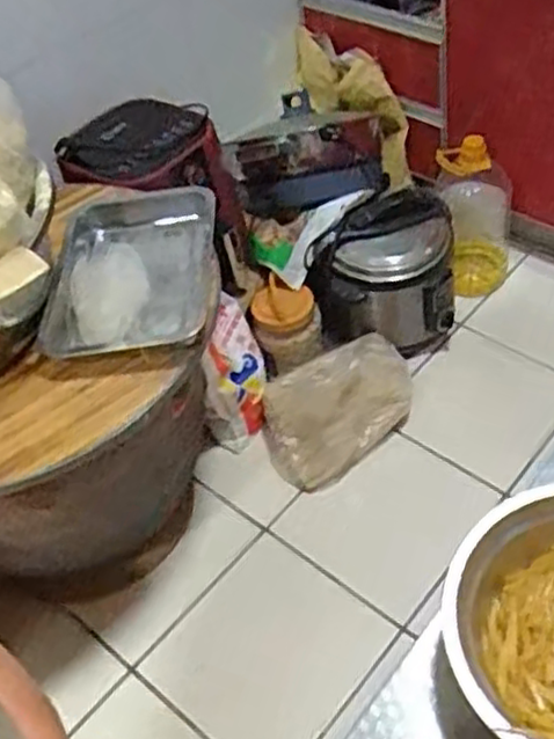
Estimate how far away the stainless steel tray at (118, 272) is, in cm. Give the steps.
Endpoints: (50, 288), (220, 288)
Physical size ≈ 23.7 cm
Size in the image = 220 − 50 = 170 px
Focal length ≈ 800 px
Distance = focal length × physical size / size in the image = 800 × 23.7 / 170 = 111.5 cm
